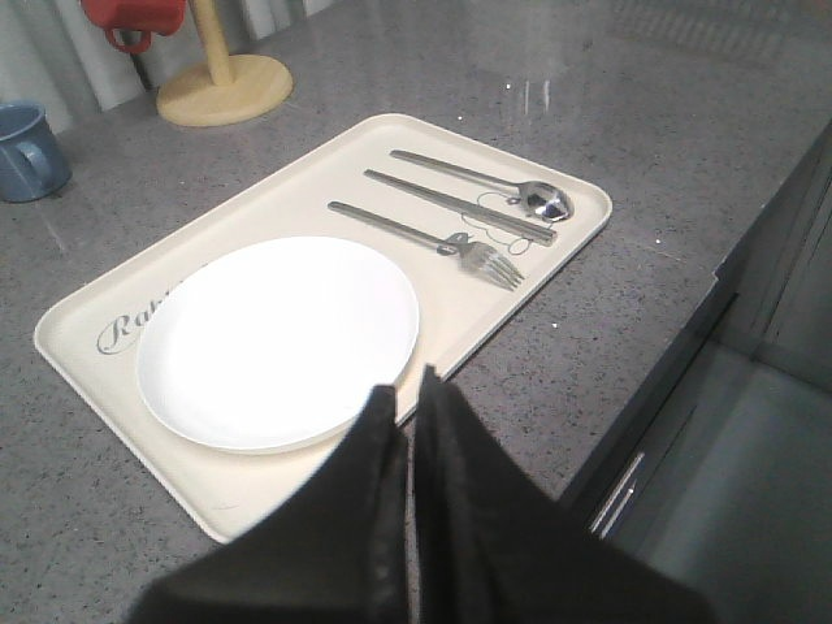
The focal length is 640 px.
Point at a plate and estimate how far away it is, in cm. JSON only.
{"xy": [264, 354], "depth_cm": 42.6}
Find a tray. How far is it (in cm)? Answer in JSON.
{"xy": [87, 332], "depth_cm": 46.2}
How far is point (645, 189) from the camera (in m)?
0.525
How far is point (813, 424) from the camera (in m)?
1.273
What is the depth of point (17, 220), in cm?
58.1
